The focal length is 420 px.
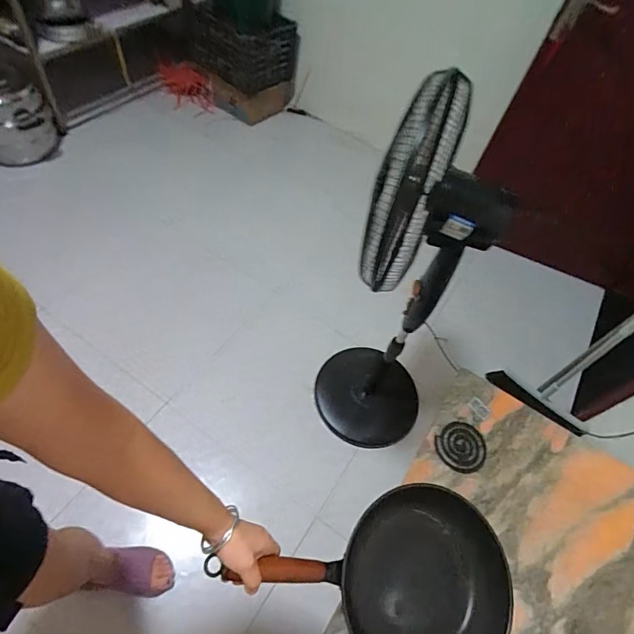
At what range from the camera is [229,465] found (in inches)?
51.63

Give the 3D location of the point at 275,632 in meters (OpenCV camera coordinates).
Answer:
(-0.107, 0.815, 1.083)

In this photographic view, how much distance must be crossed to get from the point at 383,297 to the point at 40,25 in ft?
6.562

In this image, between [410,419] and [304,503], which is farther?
[410,419]

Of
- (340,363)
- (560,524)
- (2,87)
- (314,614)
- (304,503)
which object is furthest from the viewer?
(2,87)

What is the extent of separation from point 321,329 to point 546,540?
1.035 m

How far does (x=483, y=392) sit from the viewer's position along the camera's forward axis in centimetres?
102.0

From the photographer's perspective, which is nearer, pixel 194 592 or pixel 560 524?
pixel 560 524

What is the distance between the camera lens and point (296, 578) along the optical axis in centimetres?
59.3

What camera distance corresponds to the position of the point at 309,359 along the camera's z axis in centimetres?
158.4

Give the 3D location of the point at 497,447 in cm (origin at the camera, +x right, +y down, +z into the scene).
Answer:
(40.4, 29.2, 94.0)

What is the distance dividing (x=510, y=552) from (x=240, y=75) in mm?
2409

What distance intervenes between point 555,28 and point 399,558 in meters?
1.604

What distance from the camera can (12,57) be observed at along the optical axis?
1.942 metres

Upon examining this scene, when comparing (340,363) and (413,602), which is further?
(340,363)

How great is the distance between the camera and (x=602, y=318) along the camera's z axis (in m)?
2.005

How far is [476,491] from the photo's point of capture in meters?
0.874

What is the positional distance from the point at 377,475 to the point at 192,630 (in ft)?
2.135

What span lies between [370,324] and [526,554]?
0.974 meters

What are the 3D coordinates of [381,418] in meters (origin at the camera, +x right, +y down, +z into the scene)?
(0.224, 0.350, 1.446)

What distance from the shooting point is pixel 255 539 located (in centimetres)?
55.7

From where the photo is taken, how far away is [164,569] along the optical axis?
3.698ft

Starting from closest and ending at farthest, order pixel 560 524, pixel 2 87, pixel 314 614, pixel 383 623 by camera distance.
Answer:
1. pixel 383 623
2. pixel 560 524
3. pixel 314 614
4. pixel 2 87
